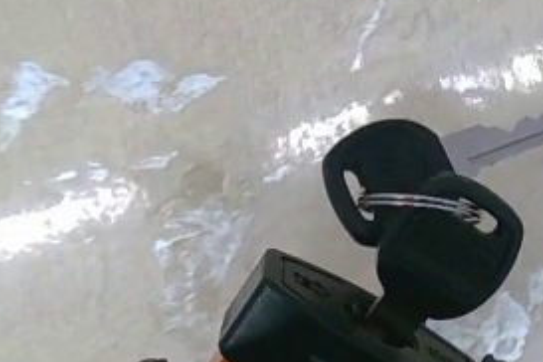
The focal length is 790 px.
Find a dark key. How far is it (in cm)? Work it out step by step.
Position in the image: (444, 263)
Endpoints: (398, 317), (492, 194)
Size in pixels = √((492 − 398)² + (317 − 194)²) = 155 px
Real size ≈ 2.9 cm
Depth = focal length × real size ÷ size in pixels = 790 × 2.9 ÷ 155 = 14.8 cm
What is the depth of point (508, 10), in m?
0.224
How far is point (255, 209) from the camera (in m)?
0.243
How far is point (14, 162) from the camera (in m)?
0.247
